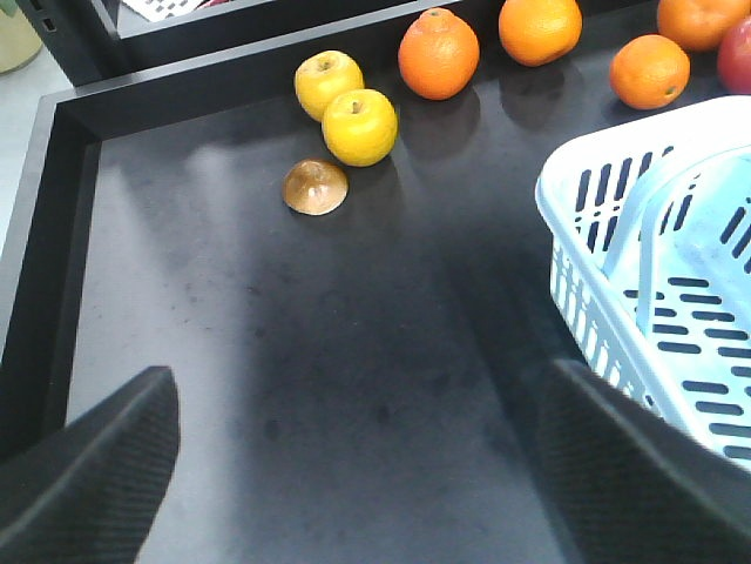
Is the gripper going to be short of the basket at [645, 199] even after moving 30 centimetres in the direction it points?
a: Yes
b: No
b
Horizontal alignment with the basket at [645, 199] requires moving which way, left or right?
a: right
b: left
a
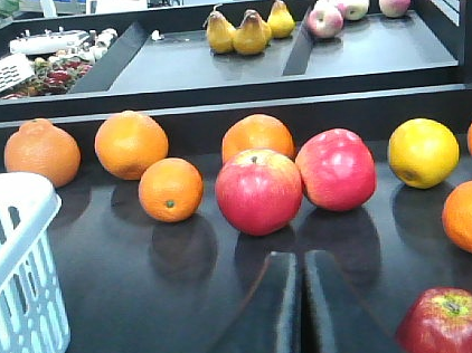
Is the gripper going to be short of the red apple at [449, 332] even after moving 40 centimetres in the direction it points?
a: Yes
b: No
b
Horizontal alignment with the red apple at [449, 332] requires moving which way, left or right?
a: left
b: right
b
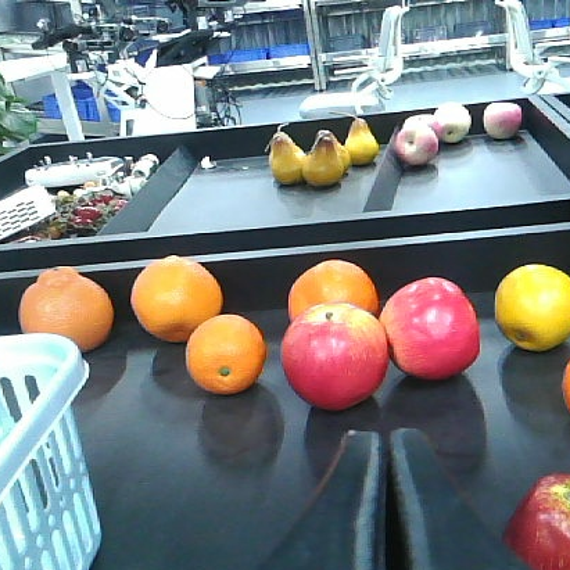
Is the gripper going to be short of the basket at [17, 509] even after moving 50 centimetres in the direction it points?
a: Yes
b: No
b
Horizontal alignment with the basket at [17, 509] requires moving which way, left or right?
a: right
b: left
b
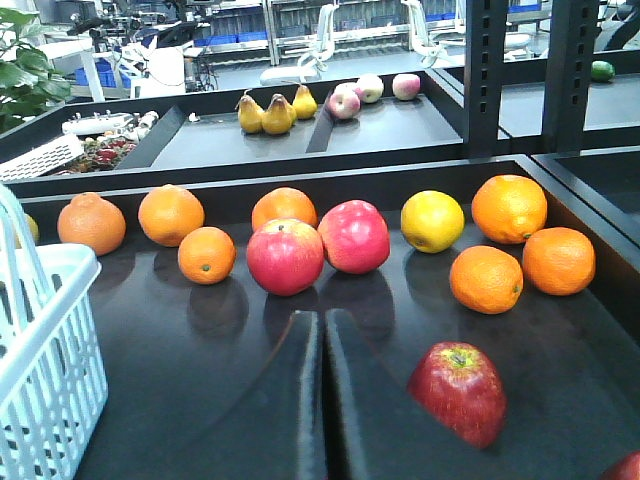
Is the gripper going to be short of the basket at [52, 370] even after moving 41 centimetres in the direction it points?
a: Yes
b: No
b
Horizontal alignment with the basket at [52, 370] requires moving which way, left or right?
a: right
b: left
b
